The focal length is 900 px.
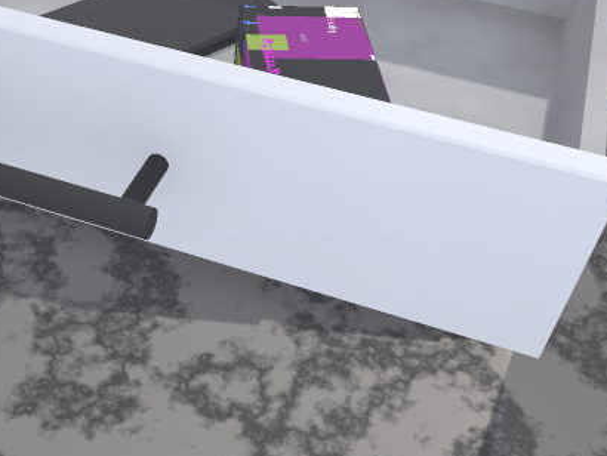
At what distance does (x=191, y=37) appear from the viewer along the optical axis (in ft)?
1.41

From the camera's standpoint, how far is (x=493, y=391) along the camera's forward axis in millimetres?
584

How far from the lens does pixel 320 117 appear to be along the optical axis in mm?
280

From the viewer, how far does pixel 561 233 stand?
11.16 inches

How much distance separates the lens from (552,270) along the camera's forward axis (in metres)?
0.29
